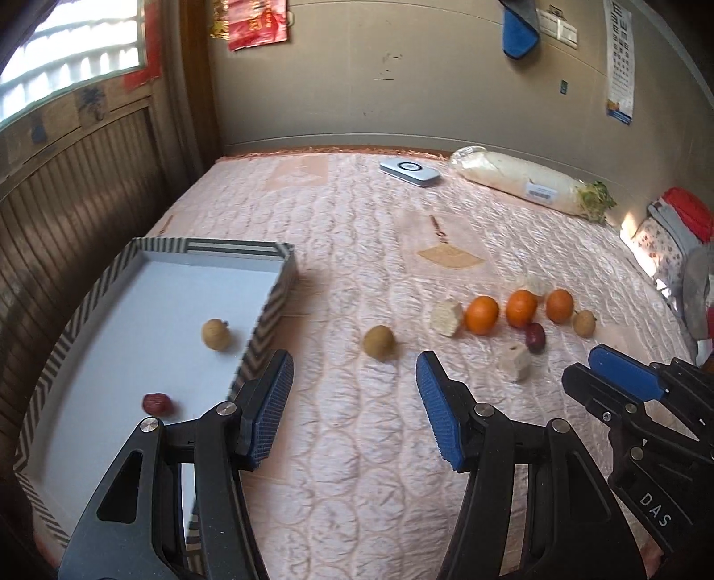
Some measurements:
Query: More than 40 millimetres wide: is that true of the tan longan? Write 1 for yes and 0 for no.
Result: 0
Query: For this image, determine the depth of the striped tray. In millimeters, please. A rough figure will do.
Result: The striped tray sits about 185 millimetres away.
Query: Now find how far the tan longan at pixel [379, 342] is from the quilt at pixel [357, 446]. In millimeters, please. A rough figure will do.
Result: About 73 millimetres.
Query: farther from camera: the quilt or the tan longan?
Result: The tan longan lies farther out.
